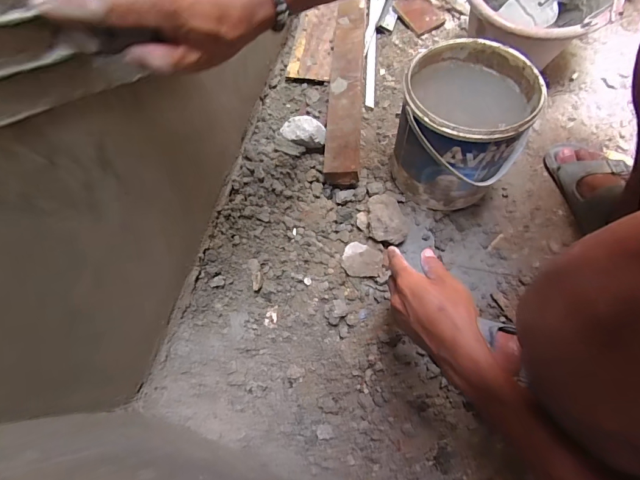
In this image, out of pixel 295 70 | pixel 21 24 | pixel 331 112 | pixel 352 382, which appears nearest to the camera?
pixel 21 24

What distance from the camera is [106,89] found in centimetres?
31.3

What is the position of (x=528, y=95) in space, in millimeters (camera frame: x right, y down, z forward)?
(291, -203, 498)

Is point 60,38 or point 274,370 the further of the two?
point 274,370

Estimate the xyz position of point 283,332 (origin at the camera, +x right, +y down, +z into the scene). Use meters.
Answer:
(-0.057, 0.143, 0.546)

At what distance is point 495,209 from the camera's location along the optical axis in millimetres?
611

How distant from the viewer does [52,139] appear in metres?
0.276

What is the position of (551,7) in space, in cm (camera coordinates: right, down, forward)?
(41.5, -41.6, 63.5)

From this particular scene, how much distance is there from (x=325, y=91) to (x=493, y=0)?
1.221 ft

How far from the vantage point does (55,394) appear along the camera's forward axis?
337mm

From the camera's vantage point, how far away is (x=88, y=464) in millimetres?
279

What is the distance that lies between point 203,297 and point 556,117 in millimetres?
709

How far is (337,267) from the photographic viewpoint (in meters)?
0.570

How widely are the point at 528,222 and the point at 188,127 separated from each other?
1.808 ft

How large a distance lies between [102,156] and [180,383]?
1.075ft

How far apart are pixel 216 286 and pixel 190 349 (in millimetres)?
101

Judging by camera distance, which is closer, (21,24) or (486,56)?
(21,24)

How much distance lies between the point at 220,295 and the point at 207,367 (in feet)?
0.356

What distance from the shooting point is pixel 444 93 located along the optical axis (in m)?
0.567

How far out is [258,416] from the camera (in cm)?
50.3

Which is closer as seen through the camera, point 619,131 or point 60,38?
point 60,38

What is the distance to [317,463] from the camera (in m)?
0.476

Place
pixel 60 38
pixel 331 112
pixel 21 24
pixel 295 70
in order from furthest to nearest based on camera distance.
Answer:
pixel 295 70, pixel 331 112, pixel 60 38, pixel 21 24
